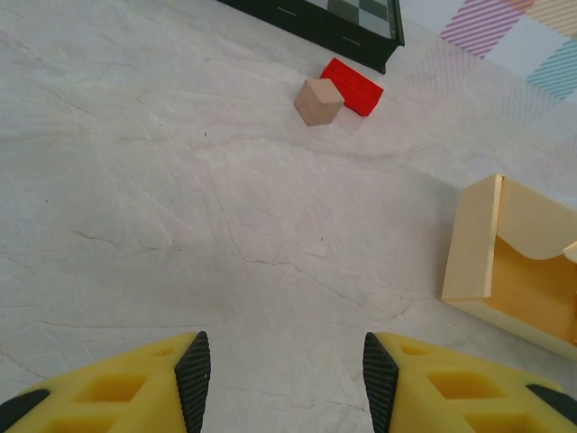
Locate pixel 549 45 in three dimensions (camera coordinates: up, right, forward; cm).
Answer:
(26.9, 41.6, 54.8)

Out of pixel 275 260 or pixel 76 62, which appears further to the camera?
pixel 76 62

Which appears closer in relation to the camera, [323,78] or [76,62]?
[76,62]

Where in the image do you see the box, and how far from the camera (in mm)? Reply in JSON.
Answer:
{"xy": [505, 261], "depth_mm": 309}

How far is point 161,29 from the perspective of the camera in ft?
1.090

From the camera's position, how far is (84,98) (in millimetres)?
262

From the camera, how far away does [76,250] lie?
20.6 cm

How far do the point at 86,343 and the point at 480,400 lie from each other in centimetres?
18.9

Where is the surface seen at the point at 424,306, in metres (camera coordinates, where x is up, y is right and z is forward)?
(-0.069, 0.110, 0.275)

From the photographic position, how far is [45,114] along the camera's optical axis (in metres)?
0.244

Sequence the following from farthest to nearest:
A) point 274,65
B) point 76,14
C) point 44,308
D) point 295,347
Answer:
point 274,65, point 76,14, point 295,347, point 44,308

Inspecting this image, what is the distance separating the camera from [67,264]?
201mm

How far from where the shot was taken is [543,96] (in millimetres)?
588

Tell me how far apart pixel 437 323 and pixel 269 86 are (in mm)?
259

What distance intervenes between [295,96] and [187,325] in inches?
9.58

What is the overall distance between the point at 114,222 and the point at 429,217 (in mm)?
266

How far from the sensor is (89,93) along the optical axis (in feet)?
0.873

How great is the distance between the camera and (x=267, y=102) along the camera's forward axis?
33.2 cm
